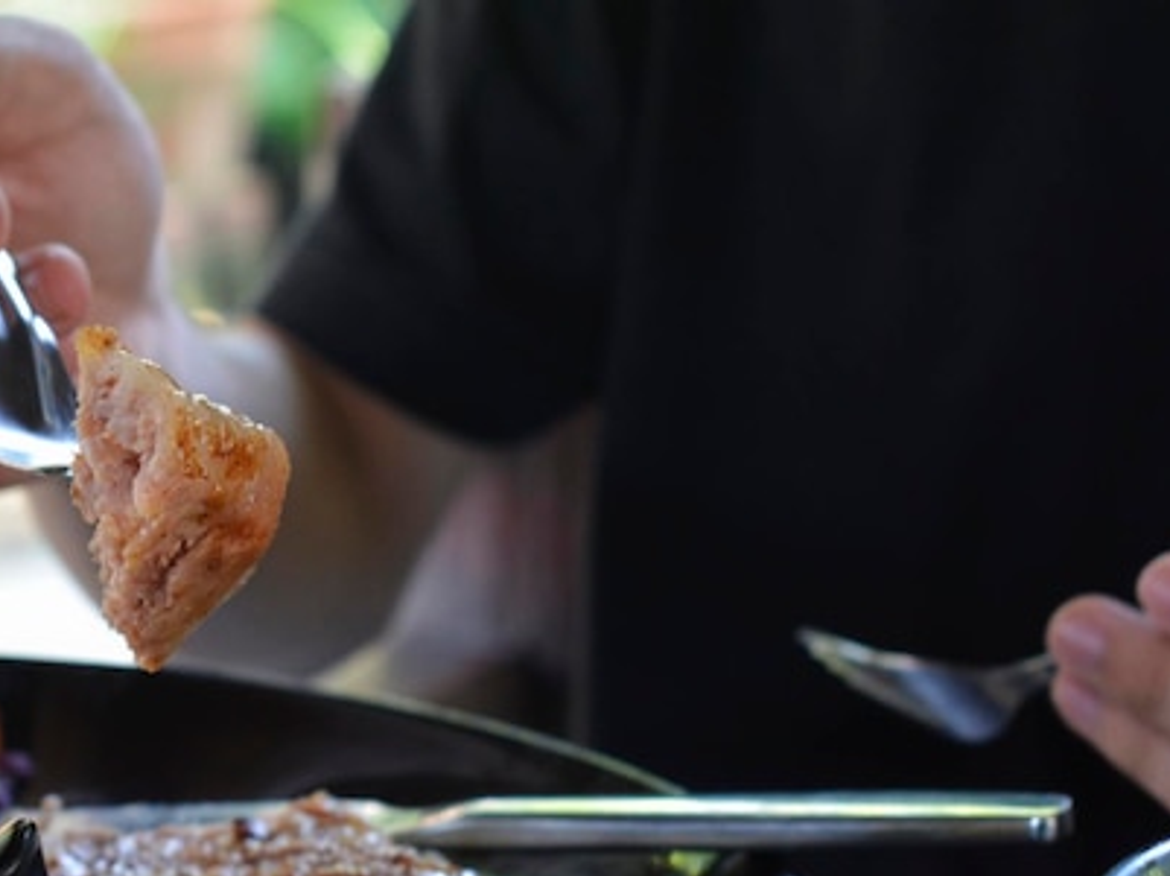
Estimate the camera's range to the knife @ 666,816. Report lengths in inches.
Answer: Depth: 26.1 inches.
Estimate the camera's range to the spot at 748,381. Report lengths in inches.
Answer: Depth: 33.6 inches.
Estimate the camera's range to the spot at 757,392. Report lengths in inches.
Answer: Depth: 33.5 inches.
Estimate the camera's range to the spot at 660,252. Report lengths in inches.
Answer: Depth: 33.9 inches.
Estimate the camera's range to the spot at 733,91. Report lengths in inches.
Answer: Depth: 33.6 inches.
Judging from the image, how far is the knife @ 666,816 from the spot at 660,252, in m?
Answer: About 0.240 meters apart.
